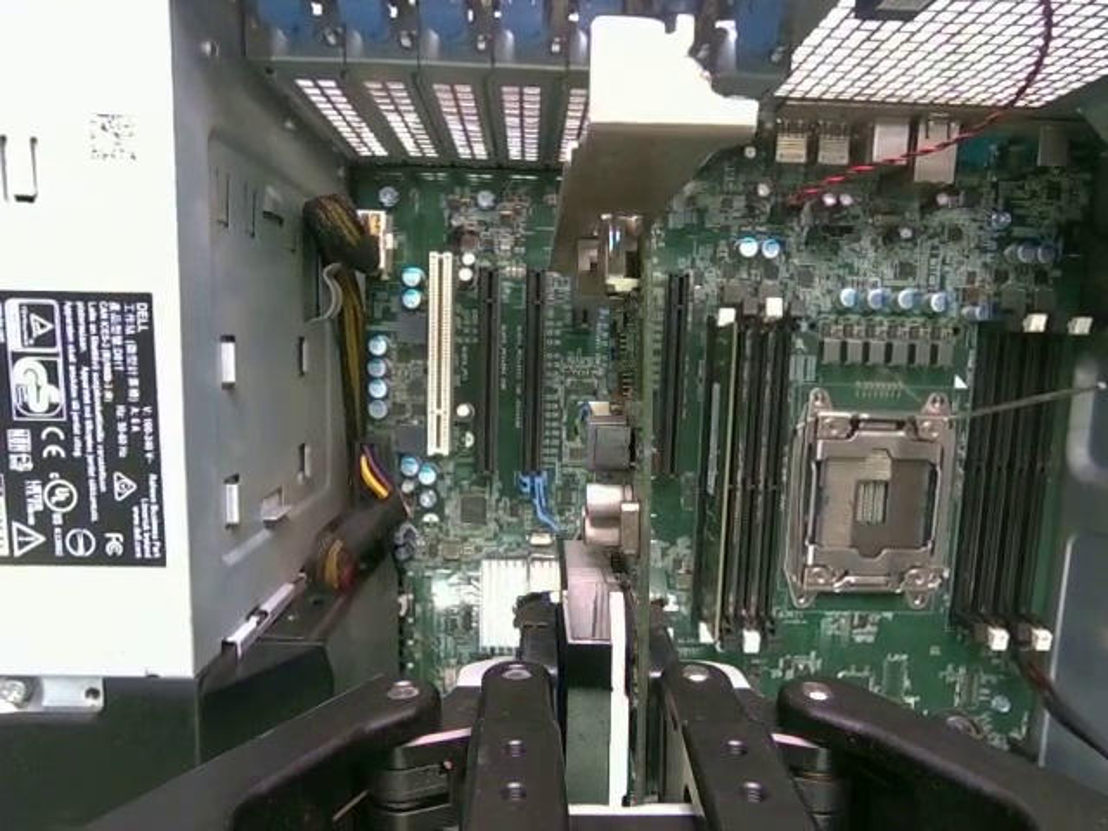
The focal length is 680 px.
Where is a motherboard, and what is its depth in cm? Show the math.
Location: (852, 492)
Edges: (369, 430), (1062, 440)
Size in pixels = √((1062 - 369)² + (440 - 430)²) = 693 px
Real size ≈ 31.8 cm
Distance = focal length × real size / size in pixels = 680 × 31.8 / 693 = 31.2 cm
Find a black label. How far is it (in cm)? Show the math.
Location: (78, 380)
Edges: (83, 293), (83, 563)
Size in pixels = 563 - 293 = 270 px
Real size ≈ 6.4 cm
Distance = focal length × real size / size in pixels = 680 × 6.4 / 270 = 16.1 cm
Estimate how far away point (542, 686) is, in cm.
10.5
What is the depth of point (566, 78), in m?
0.193
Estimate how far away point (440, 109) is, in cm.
22.2
